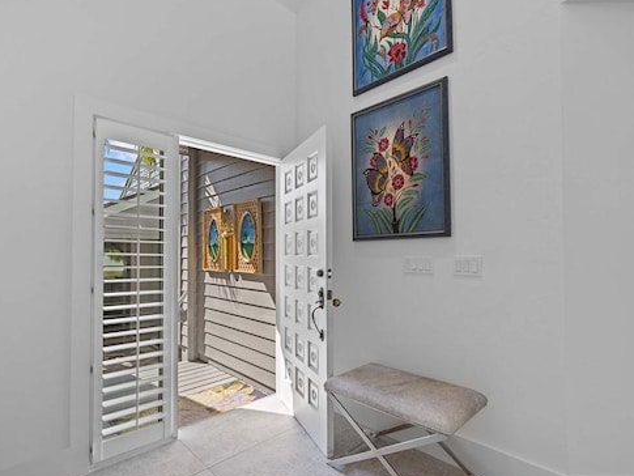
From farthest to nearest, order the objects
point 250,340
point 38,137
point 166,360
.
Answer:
point 250,340
point 166,360
point 38,137

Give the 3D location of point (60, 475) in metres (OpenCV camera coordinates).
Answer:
(-1.35, 1.26, 1.82)

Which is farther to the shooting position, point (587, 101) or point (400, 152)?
point (400, 152)

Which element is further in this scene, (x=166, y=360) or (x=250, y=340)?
(x=250, y=340)

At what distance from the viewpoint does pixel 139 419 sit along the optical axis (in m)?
2.11

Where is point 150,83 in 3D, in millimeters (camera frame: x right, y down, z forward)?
(-1047, -973, 2263)

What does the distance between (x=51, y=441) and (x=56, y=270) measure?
2.95 feet

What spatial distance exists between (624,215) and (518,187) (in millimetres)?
445

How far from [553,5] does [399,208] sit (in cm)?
119

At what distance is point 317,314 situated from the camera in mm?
2177

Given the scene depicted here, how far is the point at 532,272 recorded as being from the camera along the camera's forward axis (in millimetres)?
1693

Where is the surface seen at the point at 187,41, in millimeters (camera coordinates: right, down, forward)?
(-879, -1332, 2446)

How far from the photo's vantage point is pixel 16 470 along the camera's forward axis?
5.62 feet

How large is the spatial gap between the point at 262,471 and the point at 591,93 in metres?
2.52

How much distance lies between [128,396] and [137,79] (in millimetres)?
1923

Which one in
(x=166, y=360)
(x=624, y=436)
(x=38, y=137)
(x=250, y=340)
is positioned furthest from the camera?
(x=250, y=340)

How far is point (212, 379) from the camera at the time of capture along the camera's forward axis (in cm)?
360

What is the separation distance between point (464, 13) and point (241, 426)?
2.93m

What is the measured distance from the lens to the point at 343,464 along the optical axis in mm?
1965

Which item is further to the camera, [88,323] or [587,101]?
[88,323]

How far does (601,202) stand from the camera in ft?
5.27

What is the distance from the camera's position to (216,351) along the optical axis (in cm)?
402

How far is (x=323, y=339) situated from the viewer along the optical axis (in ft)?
6.86
